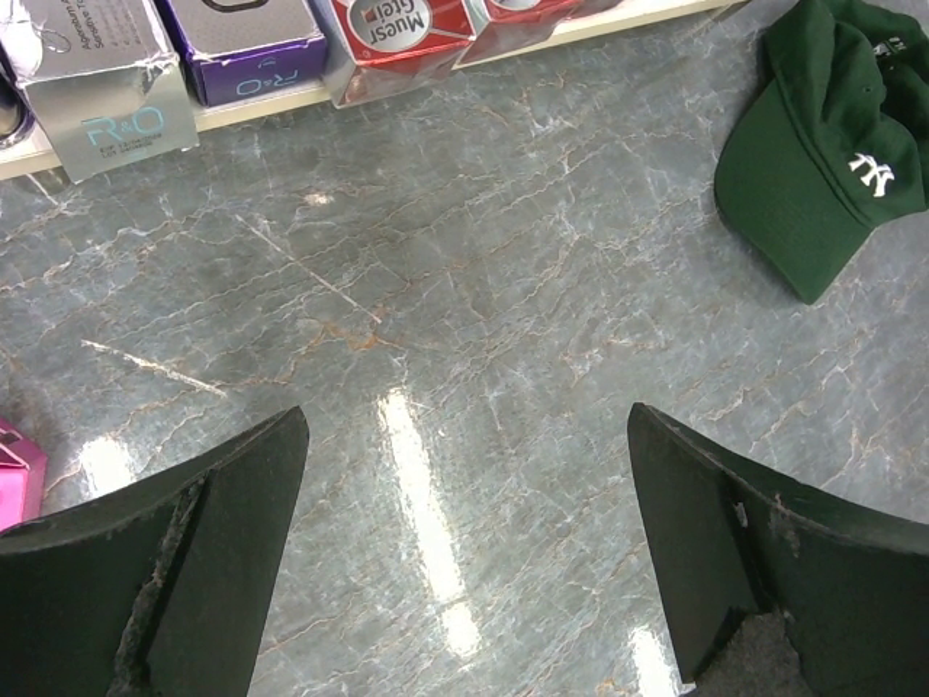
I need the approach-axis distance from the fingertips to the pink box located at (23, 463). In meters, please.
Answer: 0.027
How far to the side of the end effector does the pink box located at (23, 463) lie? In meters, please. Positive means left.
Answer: 0.177
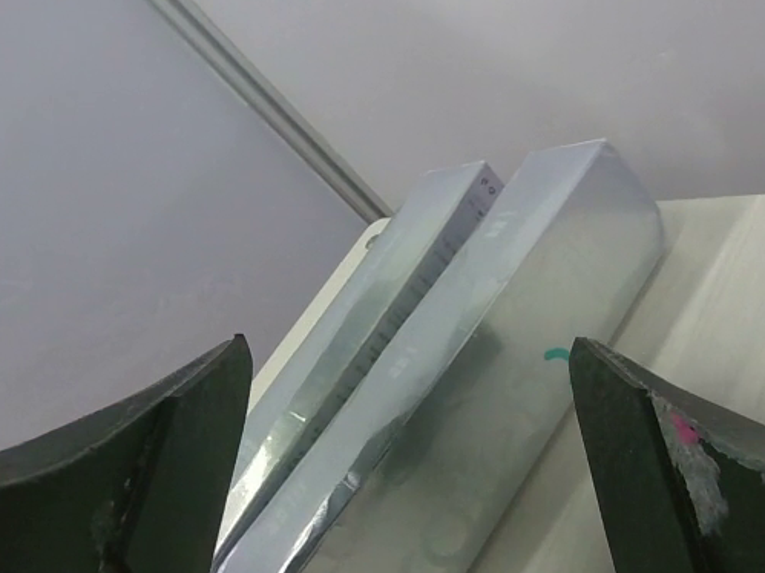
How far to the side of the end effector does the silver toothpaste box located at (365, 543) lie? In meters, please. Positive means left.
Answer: 0.012
